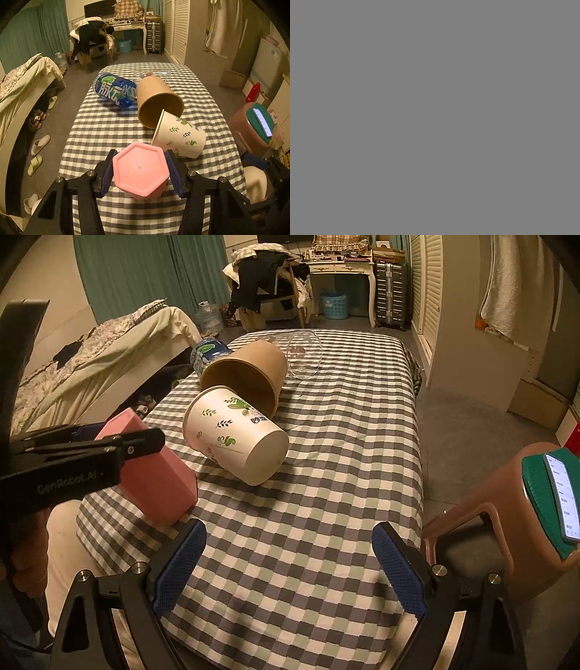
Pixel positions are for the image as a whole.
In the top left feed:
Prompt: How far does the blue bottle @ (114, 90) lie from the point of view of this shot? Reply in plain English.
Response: I'd say 22.4 cm.

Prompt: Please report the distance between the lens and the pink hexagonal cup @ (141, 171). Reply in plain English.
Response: It's roughly 8.6 cm from the lens.

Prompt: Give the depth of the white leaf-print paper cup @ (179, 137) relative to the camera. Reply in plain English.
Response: The white leaf-print paper cup @ (179, 137) sits about 14.8 cm away.

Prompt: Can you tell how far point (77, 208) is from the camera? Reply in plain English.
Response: It's roughly 12.6 cm from the lens.

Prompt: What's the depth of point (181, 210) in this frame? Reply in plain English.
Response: Its depth is about 12.5 cm.

